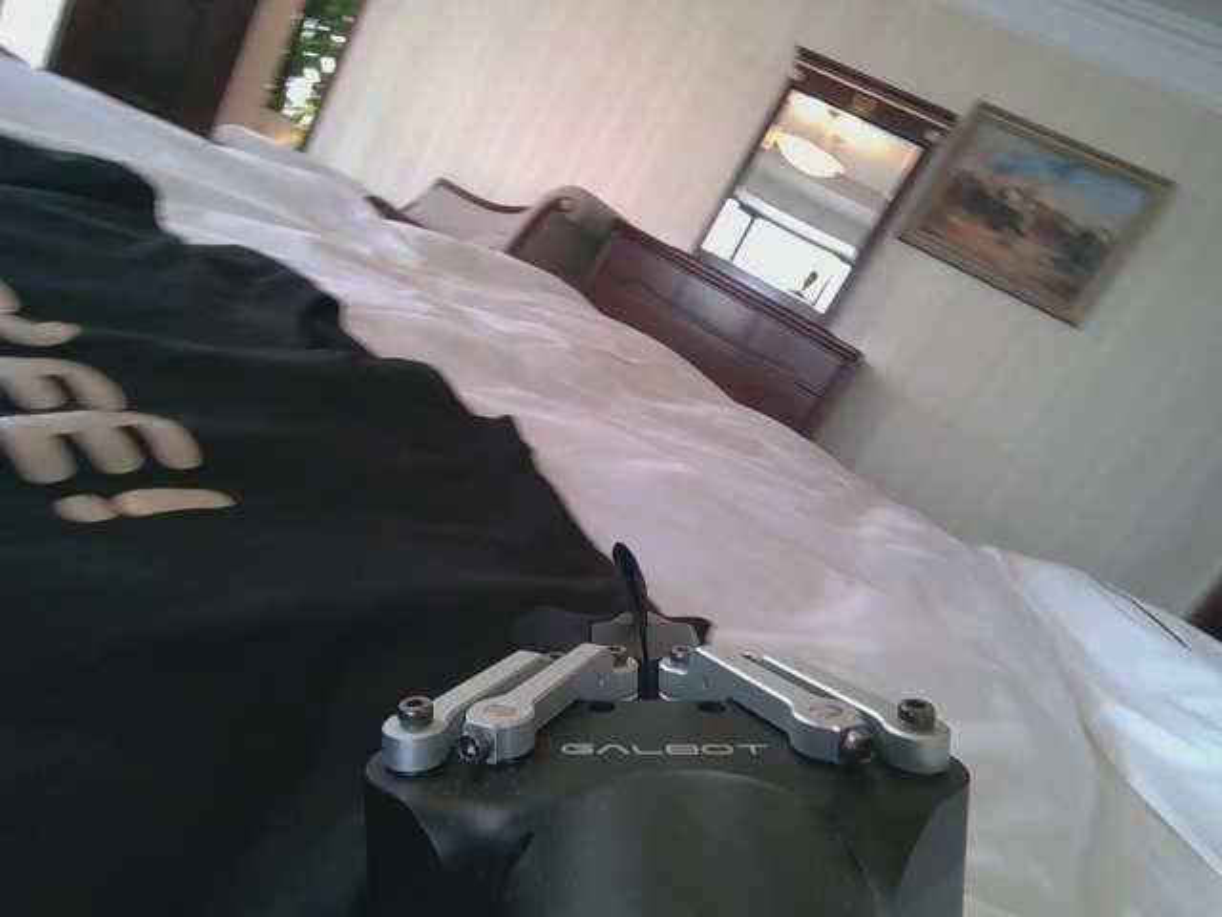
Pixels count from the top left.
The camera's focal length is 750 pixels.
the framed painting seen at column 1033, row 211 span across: 76 centimetres
